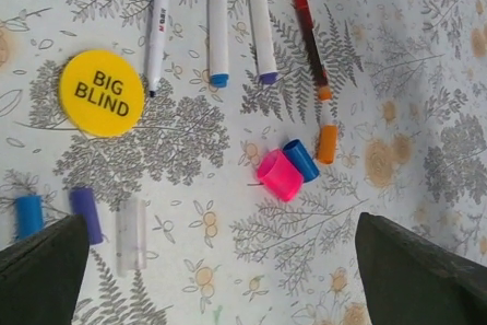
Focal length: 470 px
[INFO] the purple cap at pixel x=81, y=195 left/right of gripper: Left
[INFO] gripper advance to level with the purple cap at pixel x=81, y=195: 2.7 inches
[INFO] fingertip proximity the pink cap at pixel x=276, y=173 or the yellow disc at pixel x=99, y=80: The yellow disc
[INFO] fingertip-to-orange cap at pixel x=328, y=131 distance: 9.8 inches
